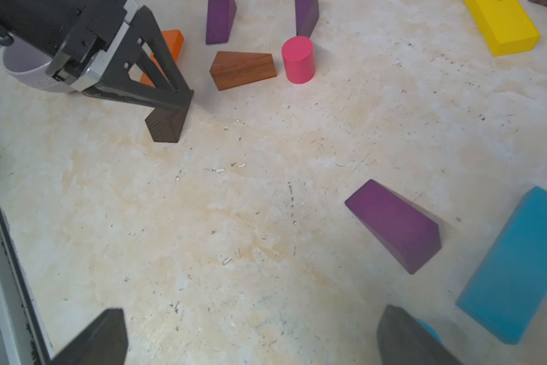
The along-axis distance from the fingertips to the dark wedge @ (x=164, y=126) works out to 202 millimetres.
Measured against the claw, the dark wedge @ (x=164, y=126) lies left.
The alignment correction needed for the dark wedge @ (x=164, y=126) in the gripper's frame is 91 millimetres left and 22 millimetres down.
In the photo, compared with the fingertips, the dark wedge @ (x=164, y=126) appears higher.
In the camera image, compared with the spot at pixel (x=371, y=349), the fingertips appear higher.
